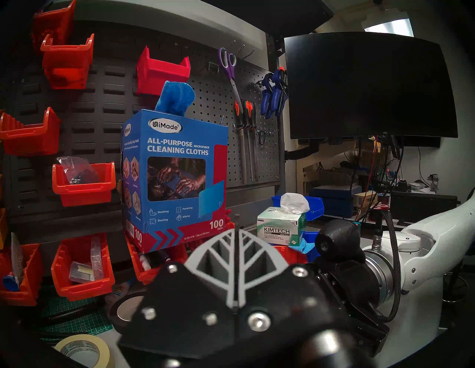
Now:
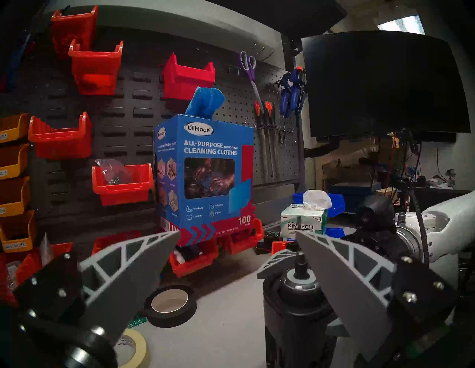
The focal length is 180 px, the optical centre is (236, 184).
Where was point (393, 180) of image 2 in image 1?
[373, 184]
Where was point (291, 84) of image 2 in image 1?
[273, 84]
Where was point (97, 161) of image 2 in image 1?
[59, 159]
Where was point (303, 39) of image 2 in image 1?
[286, 39]
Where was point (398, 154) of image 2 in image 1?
[379, 158]
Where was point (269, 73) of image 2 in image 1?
[252, 73]
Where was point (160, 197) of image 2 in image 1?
[125, 198]
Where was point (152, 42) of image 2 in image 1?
[129, 35]
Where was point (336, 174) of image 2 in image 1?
[317, 177]
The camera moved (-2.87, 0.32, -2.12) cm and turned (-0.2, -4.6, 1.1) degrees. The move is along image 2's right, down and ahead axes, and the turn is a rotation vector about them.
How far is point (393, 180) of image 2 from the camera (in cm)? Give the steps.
Same point in image 1: (373, 184)
Lens distortion: too large to triangulate
Depth by eye ≈ 111.9 cm
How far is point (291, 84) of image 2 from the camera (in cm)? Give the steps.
Same point in image 1: (273, 84)
Lens distortion: too large to triangulate
Depth by eye ≈ 68.0 cm
